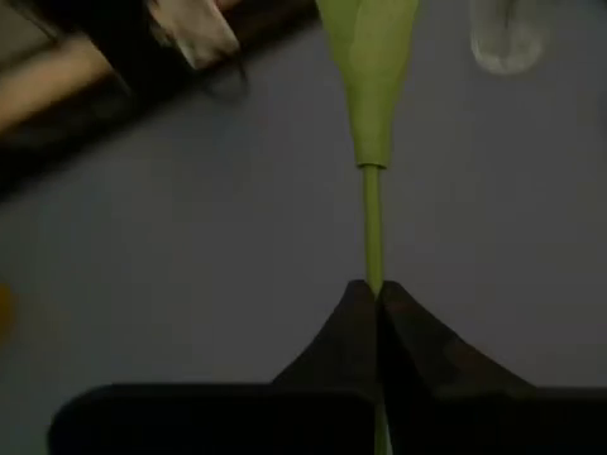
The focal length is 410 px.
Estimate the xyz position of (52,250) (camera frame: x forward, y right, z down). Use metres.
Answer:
(0.353, -0.205, 0.019)

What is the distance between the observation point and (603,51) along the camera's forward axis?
11.42 inches

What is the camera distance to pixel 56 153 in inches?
15.70

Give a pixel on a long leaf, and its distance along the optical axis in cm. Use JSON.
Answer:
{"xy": [366, 52], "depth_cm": 11.2}

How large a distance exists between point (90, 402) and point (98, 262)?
0.33 meters

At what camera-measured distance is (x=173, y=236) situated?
1.062 ft

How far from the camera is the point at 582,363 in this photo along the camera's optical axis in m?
0.21

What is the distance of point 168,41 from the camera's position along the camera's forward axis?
1.232ft

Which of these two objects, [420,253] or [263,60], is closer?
[420,253]

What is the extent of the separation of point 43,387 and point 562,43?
458 millimetres

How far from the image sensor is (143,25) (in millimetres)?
355

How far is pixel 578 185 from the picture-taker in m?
0.25

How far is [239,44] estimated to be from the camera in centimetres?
39.3

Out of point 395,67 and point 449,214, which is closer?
point 395,67

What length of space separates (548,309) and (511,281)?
0.081ft

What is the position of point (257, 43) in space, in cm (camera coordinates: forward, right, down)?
(39.6, -4.3, -17.5)

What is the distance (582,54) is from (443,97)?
0.357 feet

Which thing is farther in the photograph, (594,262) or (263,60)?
(263,60)
